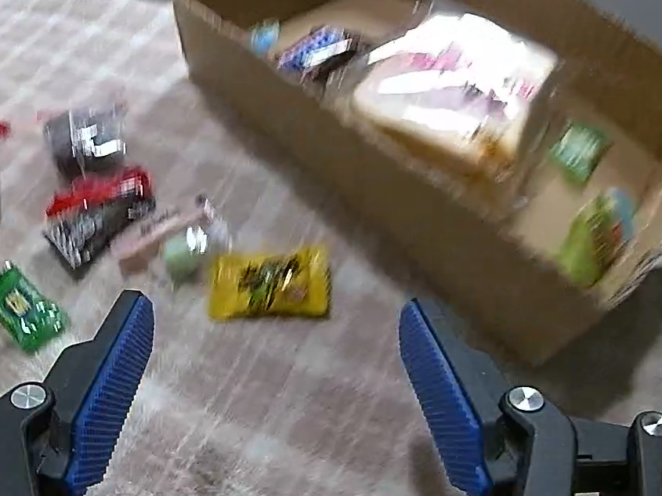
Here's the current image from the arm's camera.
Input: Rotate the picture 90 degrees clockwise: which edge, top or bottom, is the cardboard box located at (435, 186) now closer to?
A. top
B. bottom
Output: B
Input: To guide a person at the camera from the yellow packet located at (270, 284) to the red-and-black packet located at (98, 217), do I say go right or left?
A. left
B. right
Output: A
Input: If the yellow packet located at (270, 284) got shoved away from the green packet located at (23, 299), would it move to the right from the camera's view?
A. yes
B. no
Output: A
